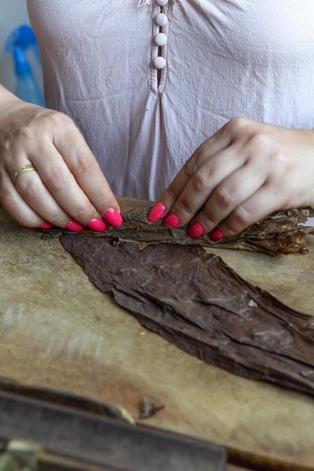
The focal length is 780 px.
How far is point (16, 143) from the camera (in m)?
1.126
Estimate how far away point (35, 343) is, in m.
1.028
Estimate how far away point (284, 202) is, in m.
1.106
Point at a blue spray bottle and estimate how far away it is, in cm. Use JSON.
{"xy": [24, 65], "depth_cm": 185.1}
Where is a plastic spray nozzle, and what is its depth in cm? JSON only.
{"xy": [22, 40], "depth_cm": 183.3}
